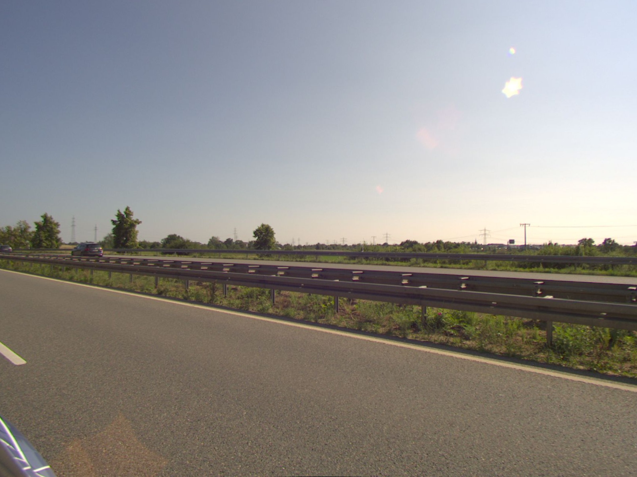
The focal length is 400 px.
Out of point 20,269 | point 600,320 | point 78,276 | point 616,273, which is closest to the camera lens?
point 600,320

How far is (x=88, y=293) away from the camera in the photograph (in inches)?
485

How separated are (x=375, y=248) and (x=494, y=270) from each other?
40.4 feet

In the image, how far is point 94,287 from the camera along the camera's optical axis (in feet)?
46.6

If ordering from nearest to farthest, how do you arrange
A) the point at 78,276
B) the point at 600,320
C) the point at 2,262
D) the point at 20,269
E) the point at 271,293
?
the point at 600,320 < the point at 271,293 < the point at 78,276 < the point at 20,269 < the point at 2,262

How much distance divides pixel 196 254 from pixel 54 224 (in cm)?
5433

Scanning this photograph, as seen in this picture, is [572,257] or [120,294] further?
[572,257]

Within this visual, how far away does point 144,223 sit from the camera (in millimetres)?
59216

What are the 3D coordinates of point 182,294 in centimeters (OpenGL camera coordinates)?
(-408, -163, -1199)

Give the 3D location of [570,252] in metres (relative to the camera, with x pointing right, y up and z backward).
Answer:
(13.97, -0.77, -21.82)

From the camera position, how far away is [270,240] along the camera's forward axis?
125 ft

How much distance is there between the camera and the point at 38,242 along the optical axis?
75.3m

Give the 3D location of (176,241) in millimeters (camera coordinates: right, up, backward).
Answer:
(-17063, -356, -48036)

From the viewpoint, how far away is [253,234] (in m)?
38.8

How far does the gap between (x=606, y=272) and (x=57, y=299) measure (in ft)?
68.5

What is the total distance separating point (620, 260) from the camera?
16.7 m

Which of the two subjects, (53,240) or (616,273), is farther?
(53,240)

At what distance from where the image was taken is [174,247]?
4771 centimetres

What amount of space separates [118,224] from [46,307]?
53.8 metres

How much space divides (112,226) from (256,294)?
55283mm

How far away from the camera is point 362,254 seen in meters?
30.9

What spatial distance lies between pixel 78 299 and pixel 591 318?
11.8m

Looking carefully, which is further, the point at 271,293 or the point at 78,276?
the point at 78,276
